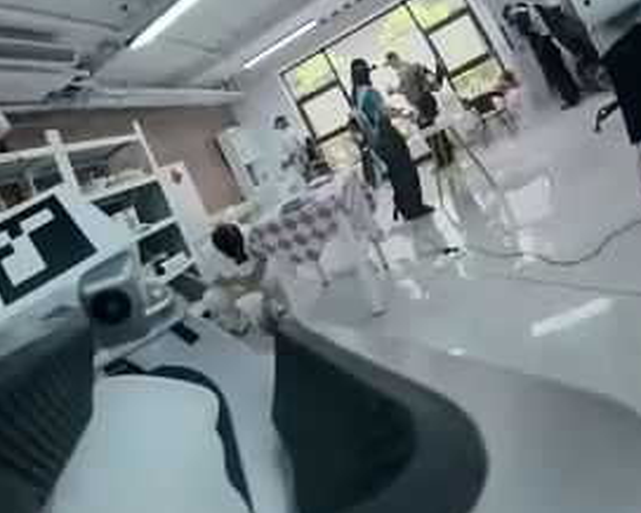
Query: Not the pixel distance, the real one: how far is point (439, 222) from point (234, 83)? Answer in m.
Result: roughly 3.53 meters
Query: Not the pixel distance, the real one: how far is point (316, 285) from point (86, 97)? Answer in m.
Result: roughly 2.79 meters
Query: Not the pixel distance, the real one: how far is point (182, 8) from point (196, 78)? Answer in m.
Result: roughly 2.21 meters
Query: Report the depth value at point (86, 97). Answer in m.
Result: roughly 2.66 meters
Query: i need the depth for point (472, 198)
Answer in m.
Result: roughly 3.35 meters
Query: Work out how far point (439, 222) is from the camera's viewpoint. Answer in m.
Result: roughly 3.22 meters
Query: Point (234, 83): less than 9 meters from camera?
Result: yep
